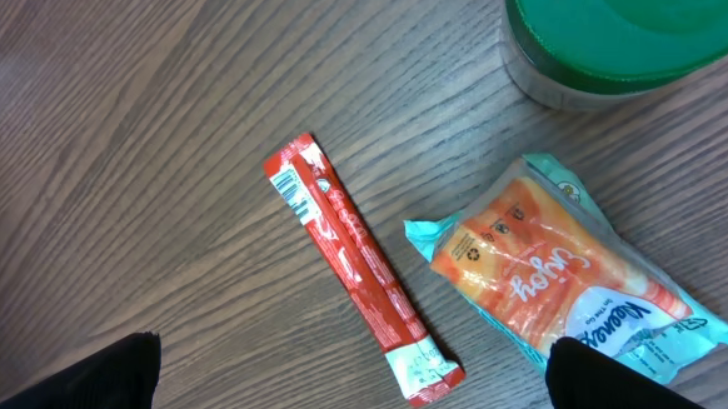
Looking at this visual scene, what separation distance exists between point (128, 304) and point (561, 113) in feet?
0.973

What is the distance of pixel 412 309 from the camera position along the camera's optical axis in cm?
21.1

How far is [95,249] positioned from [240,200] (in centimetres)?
13.0

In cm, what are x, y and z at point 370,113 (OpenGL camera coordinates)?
(0.4, 4.8, -21.3)

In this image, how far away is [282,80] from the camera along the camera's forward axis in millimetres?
225

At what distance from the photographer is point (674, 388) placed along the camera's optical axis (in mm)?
187

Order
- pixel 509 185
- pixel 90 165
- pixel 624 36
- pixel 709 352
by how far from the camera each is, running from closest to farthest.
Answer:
pixel 624 36 < pixel 509 185 < pixel 709 352 < pixel 90 165

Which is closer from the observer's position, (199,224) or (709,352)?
(709,352)

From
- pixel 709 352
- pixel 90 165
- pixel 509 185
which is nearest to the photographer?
pixel 509 185

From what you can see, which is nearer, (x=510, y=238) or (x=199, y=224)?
(x=510, y=238)

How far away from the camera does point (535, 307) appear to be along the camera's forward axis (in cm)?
15.3

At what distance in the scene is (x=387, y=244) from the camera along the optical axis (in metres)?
0.220

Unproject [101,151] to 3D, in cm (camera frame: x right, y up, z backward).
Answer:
(-17.8, 3.6, -27.1)

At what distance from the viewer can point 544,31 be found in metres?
0.111

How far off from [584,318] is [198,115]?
226 mm

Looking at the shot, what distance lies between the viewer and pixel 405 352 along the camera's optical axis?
212mm

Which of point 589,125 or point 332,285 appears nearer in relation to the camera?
point 589,125

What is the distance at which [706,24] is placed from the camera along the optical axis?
10.0 centimetres

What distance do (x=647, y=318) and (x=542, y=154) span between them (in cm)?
7.6

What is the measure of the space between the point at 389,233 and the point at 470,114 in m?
0.073

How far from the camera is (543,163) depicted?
0.573 feet

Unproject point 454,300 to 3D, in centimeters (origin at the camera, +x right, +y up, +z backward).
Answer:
(4.7, -5.0, -21.3)

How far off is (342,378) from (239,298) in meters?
0.080
